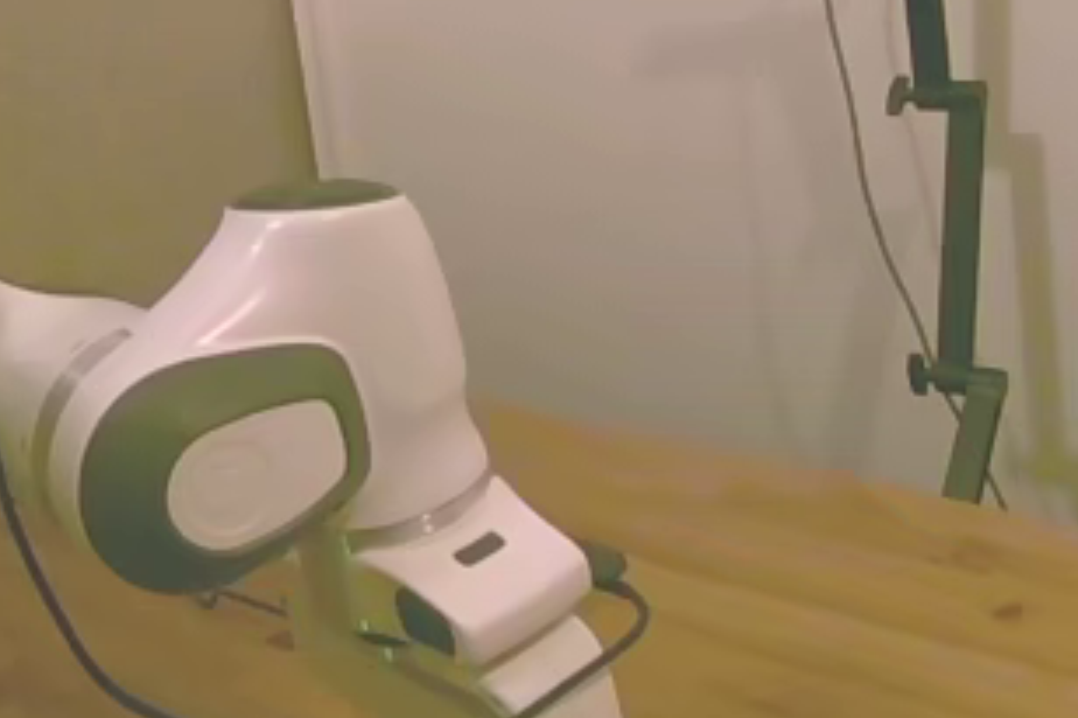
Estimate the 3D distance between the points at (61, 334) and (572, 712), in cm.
24.3
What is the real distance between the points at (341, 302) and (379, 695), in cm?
20.6
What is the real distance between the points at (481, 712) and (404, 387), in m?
0.13
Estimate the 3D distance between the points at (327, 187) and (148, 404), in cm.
11.1
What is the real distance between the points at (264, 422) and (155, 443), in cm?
3.9
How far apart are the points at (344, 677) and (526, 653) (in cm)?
15.0
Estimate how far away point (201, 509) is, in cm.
47.2
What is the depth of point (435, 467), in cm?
53.8
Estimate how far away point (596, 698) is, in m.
0.52
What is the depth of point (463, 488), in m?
0.55
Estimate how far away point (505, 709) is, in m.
0.51
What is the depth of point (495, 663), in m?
0.51
